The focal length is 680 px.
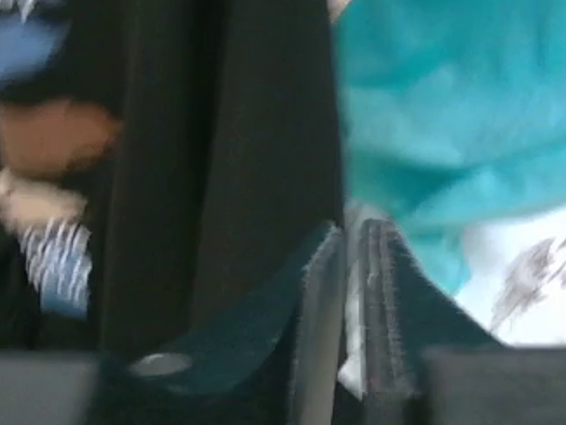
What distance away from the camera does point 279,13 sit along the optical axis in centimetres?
24.3

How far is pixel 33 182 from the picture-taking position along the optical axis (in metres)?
0.429

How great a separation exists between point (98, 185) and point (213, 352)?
1.156ft

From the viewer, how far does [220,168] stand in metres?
0.290

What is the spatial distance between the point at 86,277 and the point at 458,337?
398 mm

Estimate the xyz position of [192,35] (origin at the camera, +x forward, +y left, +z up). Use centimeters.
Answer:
(27.1, 3.5, 7.0)

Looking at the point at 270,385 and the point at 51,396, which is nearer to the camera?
the point at 51,396

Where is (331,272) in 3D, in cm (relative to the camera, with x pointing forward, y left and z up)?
(13.6, -1.0, -1.2)

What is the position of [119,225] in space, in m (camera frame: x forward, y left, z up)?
(0.337, 0.076, -0.005)

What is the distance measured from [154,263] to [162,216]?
32 mm

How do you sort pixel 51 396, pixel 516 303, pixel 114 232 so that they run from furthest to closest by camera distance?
1. pixel 516 303
2. pixel 114 232
3. pixel 51 396

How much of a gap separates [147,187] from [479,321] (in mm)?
336

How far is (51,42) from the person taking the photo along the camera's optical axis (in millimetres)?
365

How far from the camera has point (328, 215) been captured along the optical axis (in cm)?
30.2

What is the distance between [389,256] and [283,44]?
15.2 cm

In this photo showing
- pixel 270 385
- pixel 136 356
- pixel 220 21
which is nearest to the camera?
pixel 270 385

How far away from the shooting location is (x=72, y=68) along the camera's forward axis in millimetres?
373

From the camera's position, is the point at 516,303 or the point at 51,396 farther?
the point at 516,303

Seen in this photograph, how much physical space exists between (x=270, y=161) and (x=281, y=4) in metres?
0.066

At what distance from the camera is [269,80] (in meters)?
0.259

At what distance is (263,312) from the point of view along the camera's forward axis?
3.76 inches

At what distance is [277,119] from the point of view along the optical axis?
270 millimetres

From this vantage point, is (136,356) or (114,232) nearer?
(114,232)
